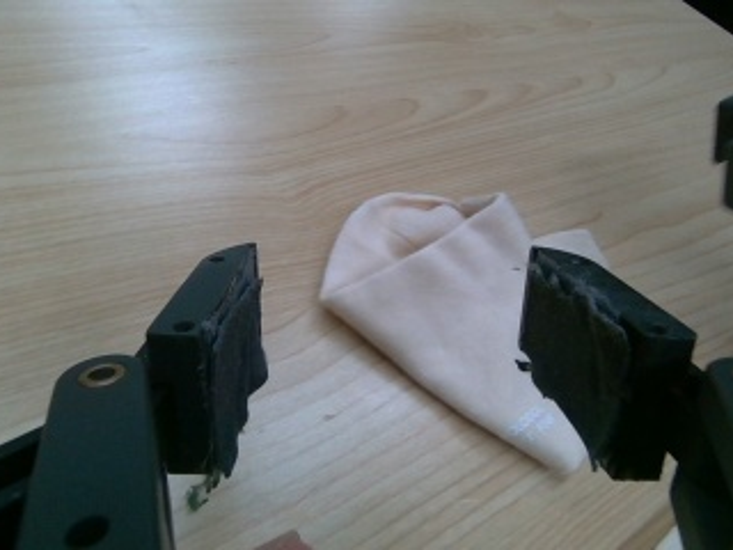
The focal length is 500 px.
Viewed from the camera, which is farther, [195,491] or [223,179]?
[223,179]

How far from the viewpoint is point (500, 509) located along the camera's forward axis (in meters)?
0.14

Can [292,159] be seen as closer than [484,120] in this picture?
Yes

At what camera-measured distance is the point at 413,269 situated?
172 millimetres

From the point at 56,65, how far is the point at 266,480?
0.613 ft

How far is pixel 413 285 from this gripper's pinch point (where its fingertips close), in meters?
0.06

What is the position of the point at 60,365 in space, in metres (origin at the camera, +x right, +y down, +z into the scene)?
(-0.083, 0.024, 0.130)

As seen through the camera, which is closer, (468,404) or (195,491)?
(195,491)

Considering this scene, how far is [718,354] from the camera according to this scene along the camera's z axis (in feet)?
0.67

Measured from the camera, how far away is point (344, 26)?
0.921ft

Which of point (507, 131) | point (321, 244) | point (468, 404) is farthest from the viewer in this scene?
point (507, 131)

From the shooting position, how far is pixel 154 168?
180 millimetres

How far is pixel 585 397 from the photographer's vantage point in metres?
0.08

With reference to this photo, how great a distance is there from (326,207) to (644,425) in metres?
0.14

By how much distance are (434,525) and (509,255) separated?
0.10 meters

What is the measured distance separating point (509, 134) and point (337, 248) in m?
0.13

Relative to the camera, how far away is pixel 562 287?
3.58 inches

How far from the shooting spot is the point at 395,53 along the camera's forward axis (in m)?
0.28

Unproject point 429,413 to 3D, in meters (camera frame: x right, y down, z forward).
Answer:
(0.019, 0.042, 0.152)

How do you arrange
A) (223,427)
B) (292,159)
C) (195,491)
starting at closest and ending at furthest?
(223,427)
(195,491)
(292,159)

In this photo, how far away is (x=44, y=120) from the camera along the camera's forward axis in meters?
0.18

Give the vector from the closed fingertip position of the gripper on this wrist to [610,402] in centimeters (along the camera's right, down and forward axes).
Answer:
(3.2, 1.7, -3.5)

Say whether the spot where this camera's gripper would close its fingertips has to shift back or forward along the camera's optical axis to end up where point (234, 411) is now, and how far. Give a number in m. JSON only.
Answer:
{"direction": "back", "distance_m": 0.027}

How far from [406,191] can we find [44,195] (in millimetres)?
134

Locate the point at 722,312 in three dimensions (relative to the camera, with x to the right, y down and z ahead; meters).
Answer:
(0.153, 0.016, 0.220)

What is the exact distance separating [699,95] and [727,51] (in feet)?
0.38

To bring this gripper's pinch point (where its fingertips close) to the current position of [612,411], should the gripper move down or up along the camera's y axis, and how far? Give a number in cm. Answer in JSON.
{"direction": "down", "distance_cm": 1.8}
